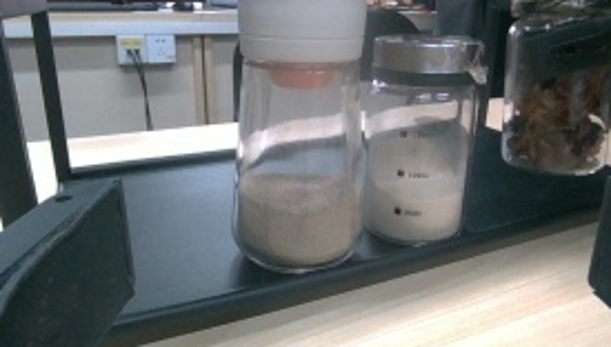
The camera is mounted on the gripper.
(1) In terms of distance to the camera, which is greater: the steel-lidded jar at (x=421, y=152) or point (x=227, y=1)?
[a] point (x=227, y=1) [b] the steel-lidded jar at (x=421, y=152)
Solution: a
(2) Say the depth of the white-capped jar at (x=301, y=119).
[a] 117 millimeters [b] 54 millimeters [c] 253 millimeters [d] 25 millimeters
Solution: c
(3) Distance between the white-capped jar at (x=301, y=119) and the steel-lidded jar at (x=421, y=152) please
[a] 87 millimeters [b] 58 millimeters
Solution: a
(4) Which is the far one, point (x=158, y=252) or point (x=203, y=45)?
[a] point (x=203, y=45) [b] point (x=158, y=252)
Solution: a
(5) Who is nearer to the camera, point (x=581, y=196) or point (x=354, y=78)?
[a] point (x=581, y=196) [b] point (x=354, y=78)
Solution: b
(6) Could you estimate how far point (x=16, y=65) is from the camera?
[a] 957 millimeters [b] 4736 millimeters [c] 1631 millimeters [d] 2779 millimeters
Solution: c
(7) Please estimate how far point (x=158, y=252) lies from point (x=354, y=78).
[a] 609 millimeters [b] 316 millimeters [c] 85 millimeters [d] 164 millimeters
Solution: d
